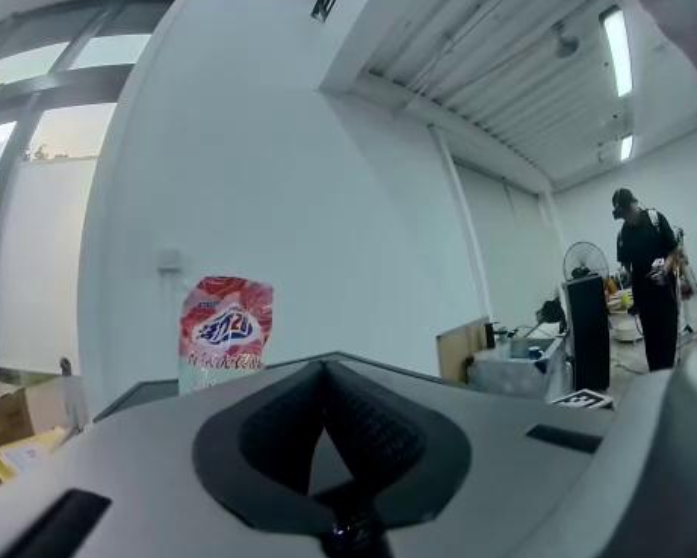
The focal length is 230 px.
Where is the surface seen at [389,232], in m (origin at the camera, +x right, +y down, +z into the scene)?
(0.249, -0.279, 1.356)

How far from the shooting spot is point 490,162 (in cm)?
254.2

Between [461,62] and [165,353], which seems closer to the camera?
[165,353]

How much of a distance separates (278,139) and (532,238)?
404.1cm

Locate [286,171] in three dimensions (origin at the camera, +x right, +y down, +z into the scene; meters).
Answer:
(-0.313, -0.553, 1.065)

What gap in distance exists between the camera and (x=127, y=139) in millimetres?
664

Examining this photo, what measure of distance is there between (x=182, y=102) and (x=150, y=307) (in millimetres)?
1071

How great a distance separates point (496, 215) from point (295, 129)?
8.637ft

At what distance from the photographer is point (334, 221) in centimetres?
117.0

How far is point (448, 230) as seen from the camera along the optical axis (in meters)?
1.694

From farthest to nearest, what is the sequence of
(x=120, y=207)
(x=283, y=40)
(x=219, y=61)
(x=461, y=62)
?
(x=461, y=62)
(x=283, y=40)
(x=219, y=61)
(x=120, y=207)

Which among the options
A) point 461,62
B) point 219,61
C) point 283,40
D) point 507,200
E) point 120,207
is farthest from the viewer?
point 507,200

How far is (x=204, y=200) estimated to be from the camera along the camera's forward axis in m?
0.849

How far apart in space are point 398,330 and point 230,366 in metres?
1.037

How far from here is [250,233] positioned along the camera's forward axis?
37.02 inches

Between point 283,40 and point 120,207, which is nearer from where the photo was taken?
point 120,207

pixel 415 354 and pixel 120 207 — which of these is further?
pixel 415 354

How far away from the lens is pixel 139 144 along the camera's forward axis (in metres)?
0.697

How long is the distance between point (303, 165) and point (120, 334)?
1.169 m

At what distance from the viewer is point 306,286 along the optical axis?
3.418 feet

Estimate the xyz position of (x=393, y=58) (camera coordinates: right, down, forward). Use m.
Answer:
(0.413, -1.704, 1.322)

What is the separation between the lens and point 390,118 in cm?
159.7

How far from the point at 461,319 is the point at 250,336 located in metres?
1.551
